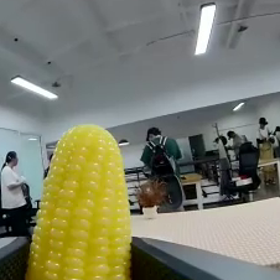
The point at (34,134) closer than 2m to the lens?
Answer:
no
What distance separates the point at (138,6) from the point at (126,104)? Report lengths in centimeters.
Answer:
About 220.4cm, straight-line.
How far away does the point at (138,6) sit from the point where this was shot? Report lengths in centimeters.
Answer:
Estimated at 288.2cm.
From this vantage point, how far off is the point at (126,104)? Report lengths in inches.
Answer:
Estimated at 178.8in.
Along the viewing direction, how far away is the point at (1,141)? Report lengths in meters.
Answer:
The point at (1,141) sits about 3.229m away.
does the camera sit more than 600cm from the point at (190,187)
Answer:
no
